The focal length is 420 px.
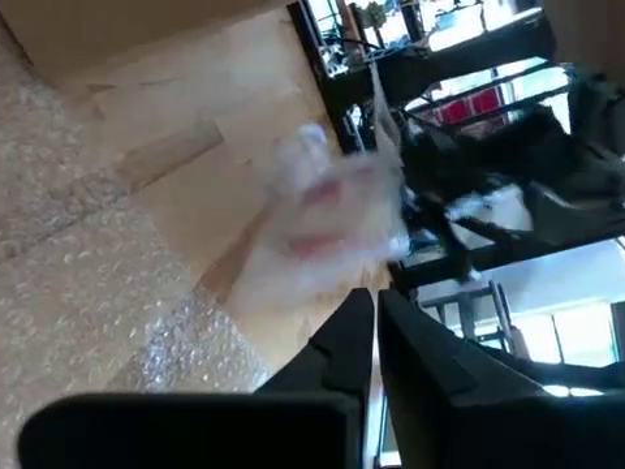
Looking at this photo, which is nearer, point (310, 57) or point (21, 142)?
point (21, 142)

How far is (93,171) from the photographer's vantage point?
22.0 centimetres

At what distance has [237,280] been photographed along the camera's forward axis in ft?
1.029

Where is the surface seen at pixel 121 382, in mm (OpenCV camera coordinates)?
(-90, 70, 203)

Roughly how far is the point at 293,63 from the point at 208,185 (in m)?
0.332

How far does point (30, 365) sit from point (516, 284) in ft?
11.894

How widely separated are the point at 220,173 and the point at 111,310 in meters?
0.152

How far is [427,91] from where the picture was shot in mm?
644

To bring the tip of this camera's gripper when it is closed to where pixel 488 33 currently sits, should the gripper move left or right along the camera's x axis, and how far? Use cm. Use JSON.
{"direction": "right", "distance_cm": 23.6}

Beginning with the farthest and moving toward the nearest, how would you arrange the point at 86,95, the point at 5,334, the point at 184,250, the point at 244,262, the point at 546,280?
the point at 546,280, the point at 244,262, the point at 184,250, the point at 86,95, the point at 5,334

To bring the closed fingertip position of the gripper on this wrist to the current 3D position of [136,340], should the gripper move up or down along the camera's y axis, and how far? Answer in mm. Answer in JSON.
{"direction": "down", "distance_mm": 34}

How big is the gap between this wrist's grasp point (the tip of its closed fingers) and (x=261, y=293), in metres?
0.239

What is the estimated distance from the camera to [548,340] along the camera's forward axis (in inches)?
134.84

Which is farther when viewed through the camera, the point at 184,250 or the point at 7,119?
the point at 184,250

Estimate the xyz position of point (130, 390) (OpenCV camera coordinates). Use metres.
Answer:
(-0.087, 0.075, 0.206)

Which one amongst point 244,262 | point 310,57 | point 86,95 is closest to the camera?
point 86,95

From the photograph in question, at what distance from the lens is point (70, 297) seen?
0.191 m

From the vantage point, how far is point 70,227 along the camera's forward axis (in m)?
0.200

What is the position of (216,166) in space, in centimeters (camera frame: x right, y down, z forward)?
(-7.3, -5.3, 33.1)

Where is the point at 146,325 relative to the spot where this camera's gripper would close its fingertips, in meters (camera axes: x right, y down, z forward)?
(-0.104, 0.028, 0.118)

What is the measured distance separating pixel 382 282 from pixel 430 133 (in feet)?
1.075

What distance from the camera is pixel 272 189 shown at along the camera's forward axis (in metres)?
0.414

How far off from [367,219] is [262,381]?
0.147 m

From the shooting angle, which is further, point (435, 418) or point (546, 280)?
point (546, 280)

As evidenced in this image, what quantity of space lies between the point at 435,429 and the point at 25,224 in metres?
0.184

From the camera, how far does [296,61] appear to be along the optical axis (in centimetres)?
59.1

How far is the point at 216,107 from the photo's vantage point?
13.87 inches
